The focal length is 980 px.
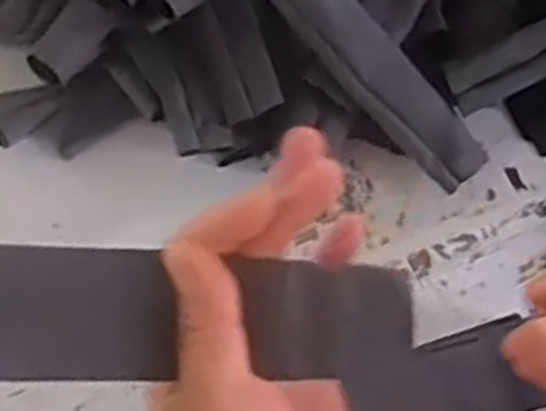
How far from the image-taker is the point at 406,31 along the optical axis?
23.31 inches

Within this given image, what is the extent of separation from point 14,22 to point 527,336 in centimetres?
36.1

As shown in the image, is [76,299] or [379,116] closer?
[76,299]

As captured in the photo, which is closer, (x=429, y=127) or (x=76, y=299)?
(x=76, y=299)

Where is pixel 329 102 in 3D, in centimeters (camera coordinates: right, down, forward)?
(3.4, -6.2, 59.4)

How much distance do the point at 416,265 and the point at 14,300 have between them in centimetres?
32.3

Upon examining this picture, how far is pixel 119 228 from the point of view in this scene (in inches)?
24.63

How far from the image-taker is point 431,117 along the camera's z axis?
23.01 inches

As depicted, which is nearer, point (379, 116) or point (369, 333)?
point (369, 333)

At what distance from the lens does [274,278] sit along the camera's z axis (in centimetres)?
34.5

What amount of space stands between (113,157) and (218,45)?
100 millimetres

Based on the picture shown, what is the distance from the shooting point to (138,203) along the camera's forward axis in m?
0.626

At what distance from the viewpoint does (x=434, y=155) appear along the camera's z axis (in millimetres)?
590

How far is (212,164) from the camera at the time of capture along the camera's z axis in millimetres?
624

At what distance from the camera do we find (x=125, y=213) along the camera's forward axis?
2.055ft

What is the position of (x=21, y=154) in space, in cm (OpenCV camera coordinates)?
(-15.4, -3.1, 62.1)

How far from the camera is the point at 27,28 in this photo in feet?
1.913

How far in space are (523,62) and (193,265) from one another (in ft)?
1.105

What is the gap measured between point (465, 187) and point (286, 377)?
1.002 ft

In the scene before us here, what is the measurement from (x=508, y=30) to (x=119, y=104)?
0.245 meters

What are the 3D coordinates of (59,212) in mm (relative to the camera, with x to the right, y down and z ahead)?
(-131, 4, 623)
